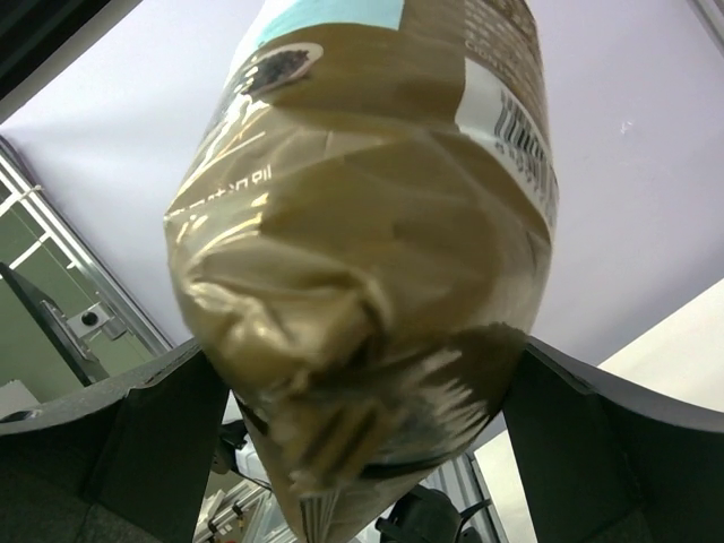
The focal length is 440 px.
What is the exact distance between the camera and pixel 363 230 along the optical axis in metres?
0.08

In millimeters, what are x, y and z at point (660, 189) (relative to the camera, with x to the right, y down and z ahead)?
(476, -141, 711)

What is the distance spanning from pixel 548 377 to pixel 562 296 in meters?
0.70

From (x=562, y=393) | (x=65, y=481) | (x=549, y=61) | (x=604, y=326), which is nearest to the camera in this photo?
(x=65, y=481)

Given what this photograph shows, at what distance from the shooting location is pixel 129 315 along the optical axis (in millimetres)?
763

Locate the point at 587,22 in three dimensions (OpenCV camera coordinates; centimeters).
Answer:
(34.3, -39.5, 68.0)

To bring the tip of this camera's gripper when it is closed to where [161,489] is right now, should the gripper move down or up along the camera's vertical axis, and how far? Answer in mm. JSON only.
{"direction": "down", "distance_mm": 27}

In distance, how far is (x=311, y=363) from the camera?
0.259ft

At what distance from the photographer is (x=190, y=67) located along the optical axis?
720 mm

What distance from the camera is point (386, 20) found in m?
0.10

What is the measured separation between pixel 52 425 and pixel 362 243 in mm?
56

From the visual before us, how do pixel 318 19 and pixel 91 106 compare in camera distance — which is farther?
pixel 91 106

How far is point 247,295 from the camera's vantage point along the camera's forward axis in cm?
7.8

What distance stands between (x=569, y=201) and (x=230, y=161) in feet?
2.41

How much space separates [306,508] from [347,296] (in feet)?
0.21

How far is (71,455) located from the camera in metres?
0.07

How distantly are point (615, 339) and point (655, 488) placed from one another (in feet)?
2.58

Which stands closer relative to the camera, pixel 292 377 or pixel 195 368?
pixel 292 377

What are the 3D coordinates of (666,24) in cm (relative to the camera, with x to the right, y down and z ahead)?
(46.3, -38.8, 67.5)

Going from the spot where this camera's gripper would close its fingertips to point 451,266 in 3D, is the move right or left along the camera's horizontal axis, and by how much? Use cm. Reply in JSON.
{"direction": "right", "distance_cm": 1.7}

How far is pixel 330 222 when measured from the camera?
0.257ft

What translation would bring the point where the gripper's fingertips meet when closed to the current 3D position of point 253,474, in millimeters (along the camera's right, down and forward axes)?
(-130, 213, 367)

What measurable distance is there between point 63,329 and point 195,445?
0.71 m

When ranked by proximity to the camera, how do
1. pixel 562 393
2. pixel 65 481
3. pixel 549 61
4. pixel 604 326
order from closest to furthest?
pixel 65 481
pixel 562 393
pixel 549 61
pixel 604 326

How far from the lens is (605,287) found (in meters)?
0.74

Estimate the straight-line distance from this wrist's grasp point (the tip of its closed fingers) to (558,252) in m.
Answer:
0.67

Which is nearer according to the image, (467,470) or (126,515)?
(126,515)
